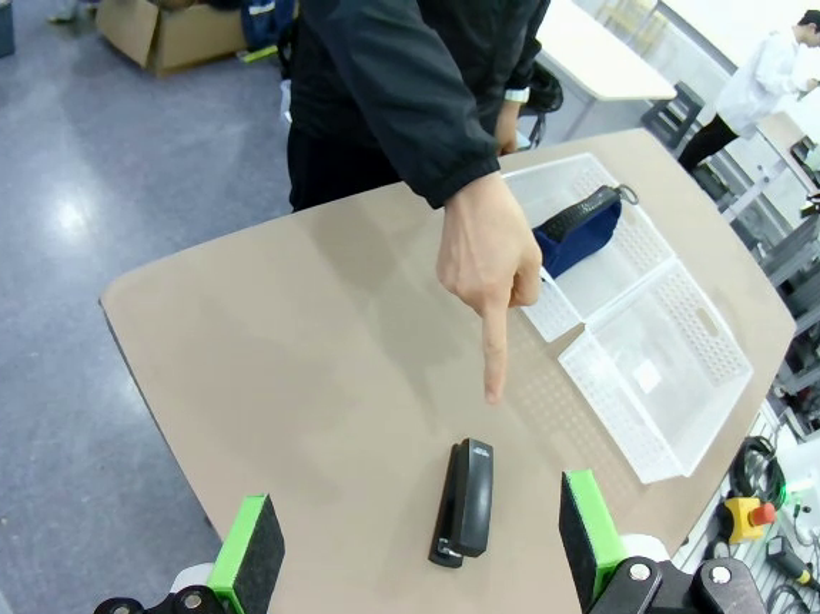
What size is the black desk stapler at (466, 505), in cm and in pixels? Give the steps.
Real size ≈ 12.1 cm
Opposite edges: (454, 567), (480, 441)
Size in pixels = √((480 - 454)² + (567 - 441)²) = 129 px
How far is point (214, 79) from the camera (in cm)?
199.0
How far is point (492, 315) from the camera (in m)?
0.414
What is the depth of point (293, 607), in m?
0.395
